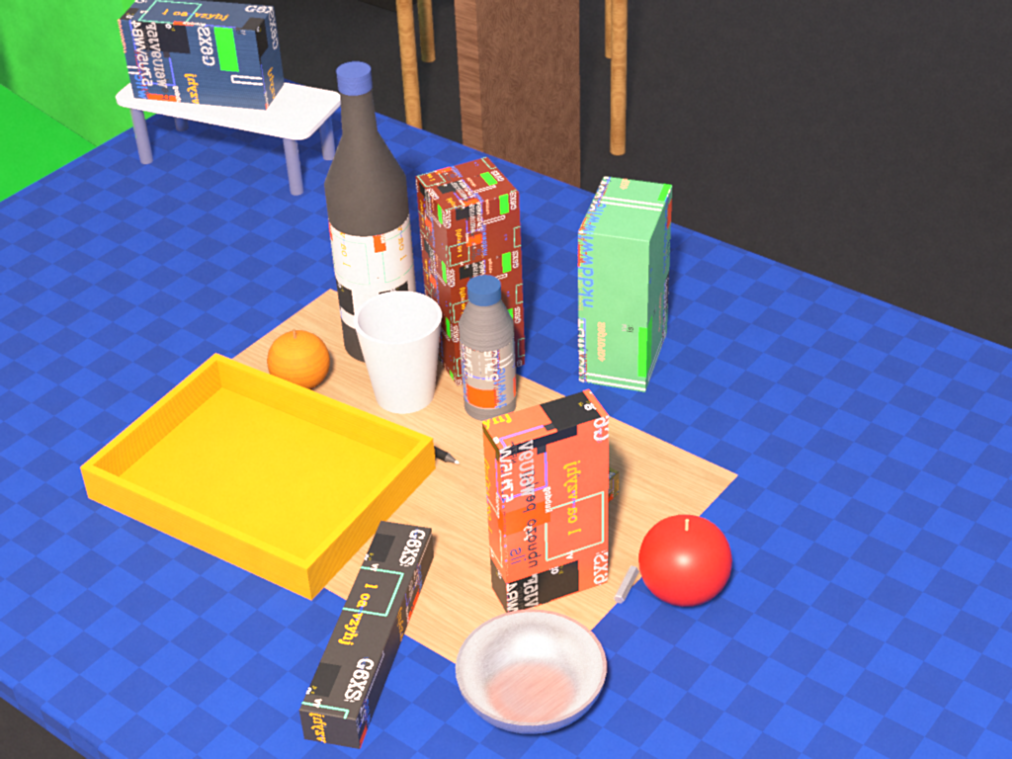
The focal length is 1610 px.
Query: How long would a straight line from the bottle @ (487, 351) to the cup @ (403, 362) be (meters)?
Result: 0.08 m
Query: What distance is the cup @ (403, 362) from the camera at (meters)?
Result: 1.47 m
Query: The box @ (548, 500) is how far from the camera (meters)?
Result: 1.25 m
